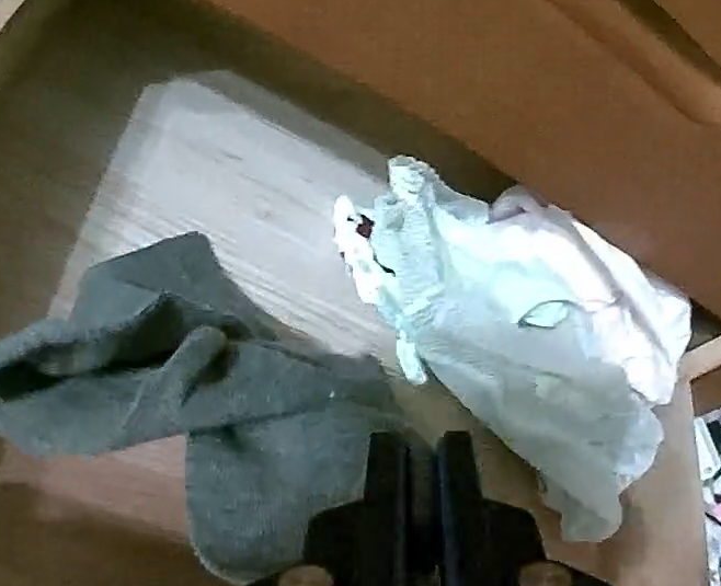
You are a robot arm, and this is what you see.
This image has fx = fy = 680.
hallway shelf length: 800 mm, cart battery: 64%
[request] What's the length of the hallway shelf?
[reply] 800 mm
[request] Tell me how far it is between the spot at (622, 294) and pixel (563, 171).
[reply] 2.5 in
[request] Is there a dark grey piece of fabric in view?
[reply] Yes, there's a dark grey cloth on the left.
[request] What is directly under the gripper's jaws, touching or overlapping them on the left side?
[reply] The grey cloth
[request] Camera distance of pixel (26, 15)?
[reply] 8.1 in
[request] Distance from camera: which is greater, pixel (570, 67) or pixel (313, 314)?
[reply] pixel (313, 314)
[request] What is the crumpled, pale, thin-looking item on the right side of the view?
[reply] It looks like a crumpled whitish plastic bag.
